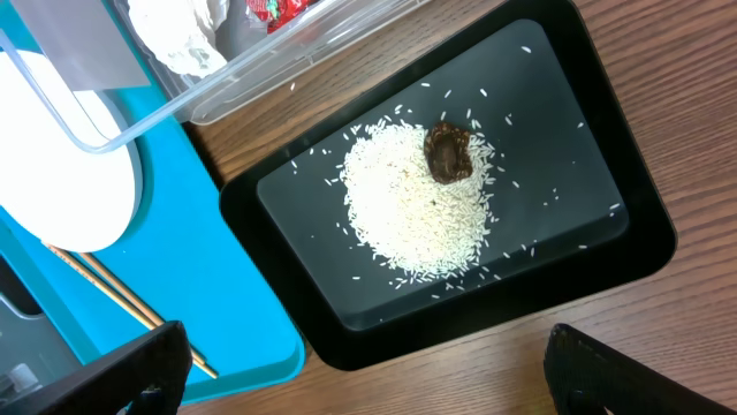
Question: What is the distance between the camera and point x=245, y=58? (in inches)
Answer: around 7.1 in

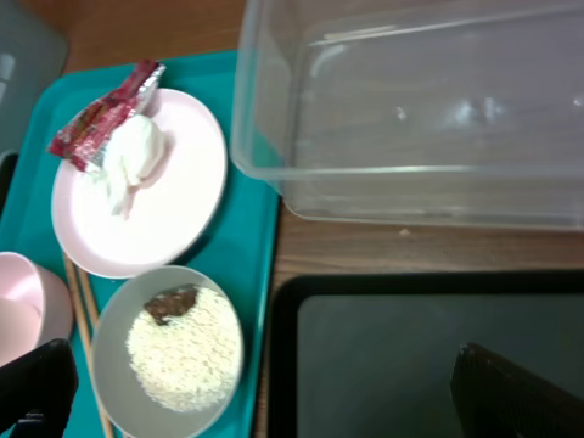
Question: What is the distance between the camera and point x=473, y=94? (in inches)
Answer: around 12.3 in

